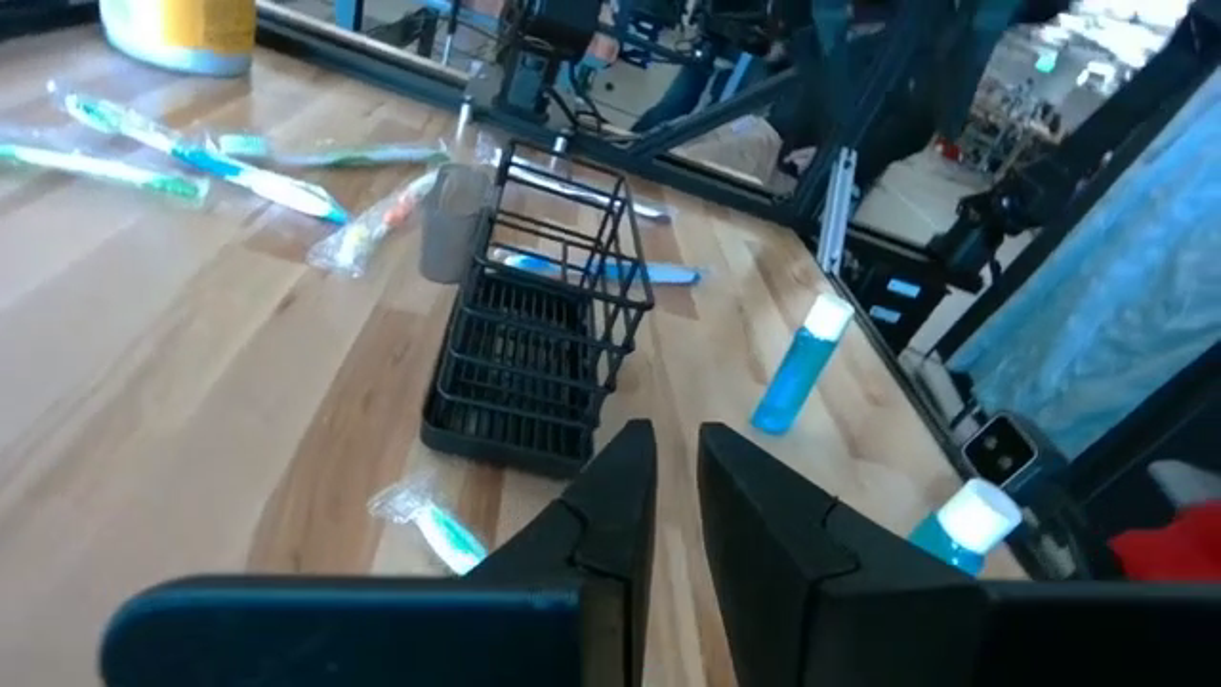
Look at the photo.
Question: Is the white cap at (981,514) more than 0.5 inches wide, edge to edge?
(A) Yes
(B) No
Answer: (A) Yes

Question: How far from the camera would you say the toothbrush at (103,115) is?
(A) 23.5 inches
(B) 15.5 inches
(C) 54.4 inches
(D) 35.8 inches
Answer: (B) 15.5 inches

